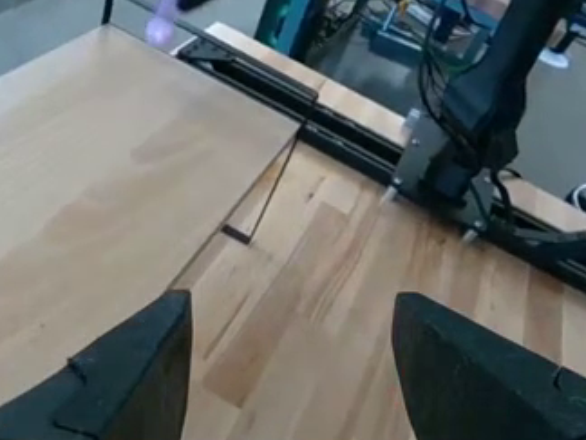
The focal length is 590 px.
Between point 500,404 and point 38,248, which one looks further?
point 38,248

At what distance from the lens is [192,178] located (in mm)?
402

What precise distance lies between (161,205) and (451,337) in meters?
0.308

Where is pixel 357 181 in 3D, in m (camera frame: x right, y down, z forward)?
(0.078, -0.047, 0.734)

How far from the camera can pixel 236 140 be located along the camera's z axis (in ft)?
1.477

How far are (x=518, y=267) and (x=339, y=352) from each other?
0.985 ft

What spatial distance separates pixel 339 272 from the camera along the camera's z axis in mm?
608

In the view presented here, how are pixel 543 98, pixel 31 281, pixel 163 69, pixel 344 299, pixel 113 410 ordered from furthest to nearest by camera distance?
pixel 543 98 → pixel 344 299 → pixel 163 69 → pixel 31 281 → pixel 113 410

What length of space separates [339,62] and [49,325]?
8.007 feet

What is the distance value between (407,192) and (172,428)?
66.0cm

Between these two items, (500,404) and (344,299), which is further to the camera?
(344,299)

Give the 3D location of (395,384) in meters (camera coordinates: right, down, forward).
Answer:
(0.090, 0.147, 0.530)

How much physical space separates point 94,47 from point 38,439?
0.474 m

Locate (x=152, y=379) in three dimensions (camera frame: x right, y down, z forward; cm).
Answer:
(-1.8, 2.0, 7.2)

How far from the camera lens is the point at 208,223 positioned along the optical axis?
0.377m

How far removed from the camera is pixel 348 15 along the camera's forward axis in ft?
8.889

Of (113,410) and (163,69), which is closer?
(113,410)

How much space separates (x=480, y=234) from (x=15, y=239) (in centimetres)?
56.4

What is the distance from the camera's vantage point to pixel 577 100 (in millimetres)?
3295

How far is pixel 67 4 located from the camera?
8.012 feet

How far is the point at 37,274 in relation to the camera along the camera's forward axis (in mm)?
305

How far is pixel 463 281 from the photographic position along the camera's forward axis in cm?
66.5

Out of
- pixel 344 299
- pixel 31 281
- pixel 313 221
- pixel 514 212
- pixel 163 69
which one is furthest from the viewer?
pixel 514 212
